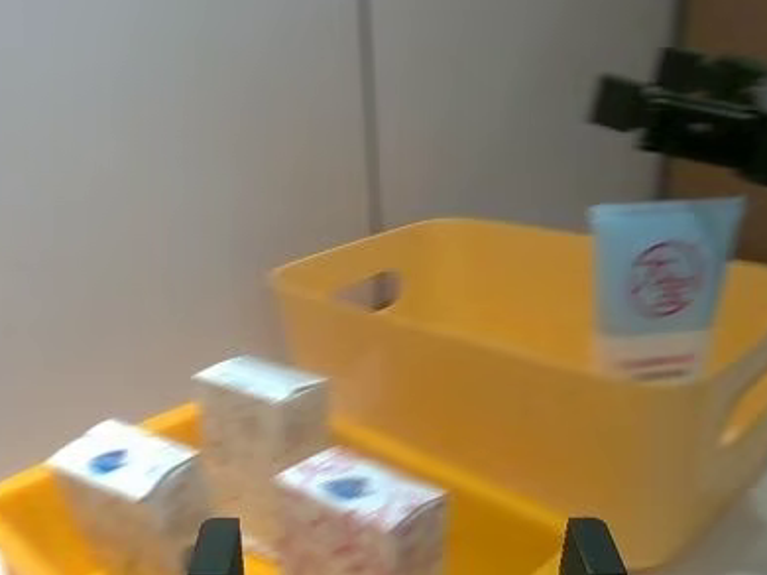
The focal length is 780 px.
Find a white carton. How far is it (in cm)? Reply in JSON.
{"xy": [364, 526], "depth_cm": 28.3}
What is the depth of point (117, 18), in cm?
41.5
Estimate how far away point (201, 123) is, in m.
0.469
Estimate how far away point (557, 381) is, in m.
0.370
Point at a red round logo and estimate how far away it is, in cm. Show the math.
Location: (665, 280)
Edges: (665, 243), (665, 316)
Size in the image = 316 - 243 = 73 px
Real size ~ 3.7 cm
Depth = focal length * real size / size in the image = 780 * 3.7 / 73 = 39.5 cm
